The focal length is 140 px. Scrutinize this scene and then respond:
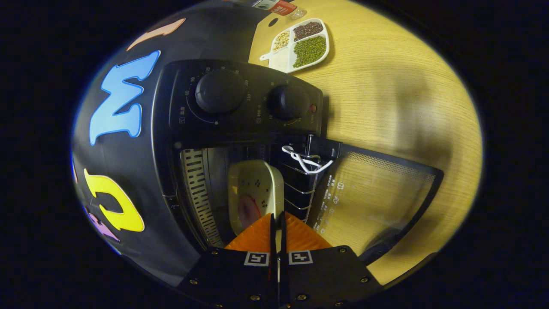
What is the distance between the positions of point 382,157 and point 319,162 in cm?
6.1

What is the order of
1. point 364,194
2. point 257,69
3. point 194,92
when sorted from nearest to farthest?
point 194,92 → point 257,69 → point 364,194

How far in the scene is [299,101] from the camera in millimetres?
113

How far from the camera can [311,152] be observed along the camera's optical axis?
15.0cm

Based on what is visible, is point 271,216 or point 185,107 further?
point 271,216

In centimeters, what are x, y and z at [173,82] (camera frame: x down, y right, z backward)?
(-6.0, -7.2, -6.1)

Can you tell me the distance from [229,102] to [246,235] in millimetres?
115

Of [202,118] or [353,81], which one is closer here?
[202,118]

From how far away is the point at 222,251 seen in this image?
0.06m

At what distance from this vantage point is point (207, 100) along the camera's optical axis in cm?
7.3

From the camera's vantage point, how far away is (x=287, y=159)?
0.509ft

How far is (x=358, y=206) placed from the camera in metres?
0.13

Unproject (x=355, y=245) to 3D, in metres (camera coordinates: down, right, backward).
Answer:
(0.140, 0.112, -0.129)

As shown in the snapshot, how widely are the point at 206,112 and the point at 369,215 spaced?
0.646 ft

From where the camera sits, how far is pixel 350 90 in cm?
13.4

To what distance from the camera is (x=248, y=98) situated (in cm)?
9.9

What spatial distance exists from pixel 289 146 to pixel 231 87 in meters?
0.09

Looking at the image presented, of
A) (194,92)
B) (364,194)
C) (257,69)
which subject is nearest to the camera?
(194,92)

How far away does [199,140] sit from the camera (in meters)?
0.09

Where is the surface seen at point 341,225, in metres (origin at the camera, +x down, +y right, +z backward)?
(0.102, 0.088, -0.148)

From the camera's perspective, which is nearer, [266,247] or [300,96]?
[266,247]

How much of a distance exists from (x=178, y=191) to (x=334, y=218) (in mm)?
187

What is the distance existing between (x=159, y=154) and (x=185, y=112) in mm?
40
